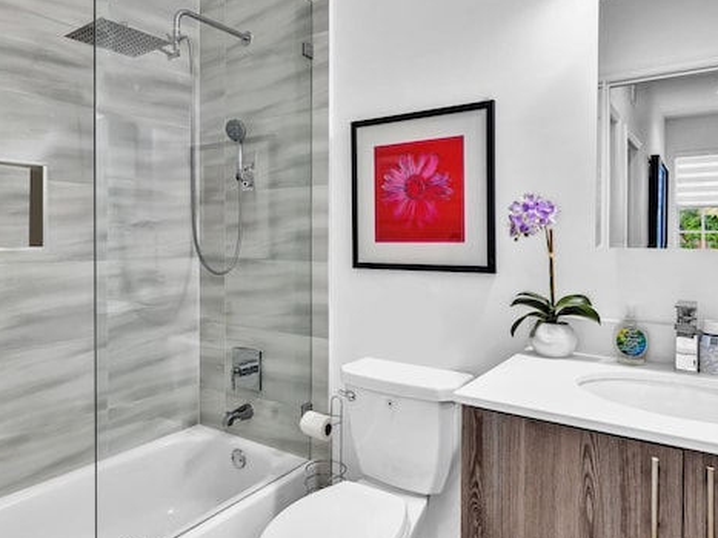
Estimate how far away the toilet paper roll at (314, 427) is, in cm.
187.8
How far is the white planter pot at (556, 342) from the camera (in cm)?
143.9
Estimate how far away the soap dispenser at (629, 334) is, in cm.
138.0
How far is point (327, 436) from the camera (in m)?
2.047
